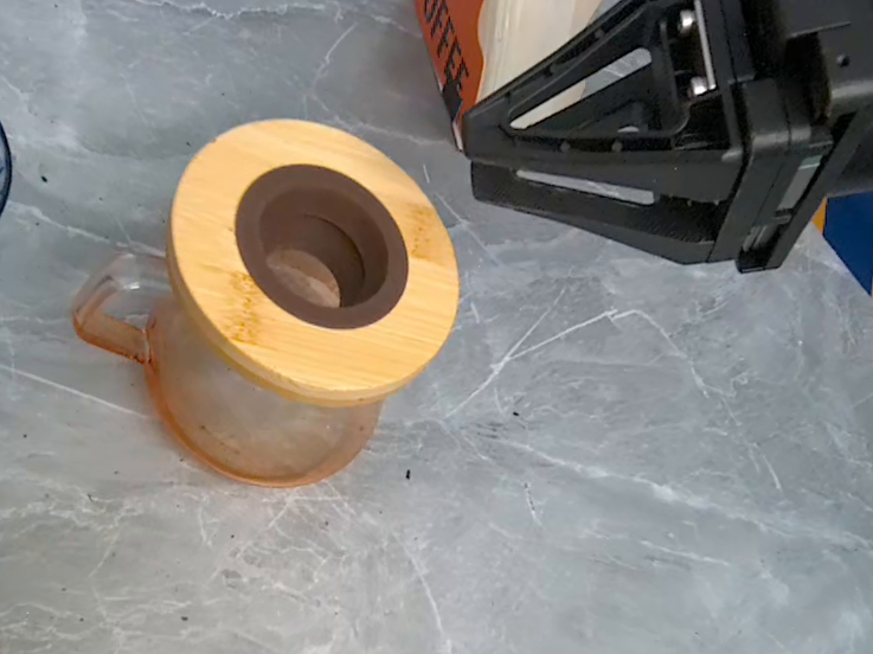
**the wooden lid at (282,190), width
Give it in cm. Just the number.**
9.9

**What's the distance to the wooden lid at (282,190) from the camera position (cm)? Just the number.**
26.7

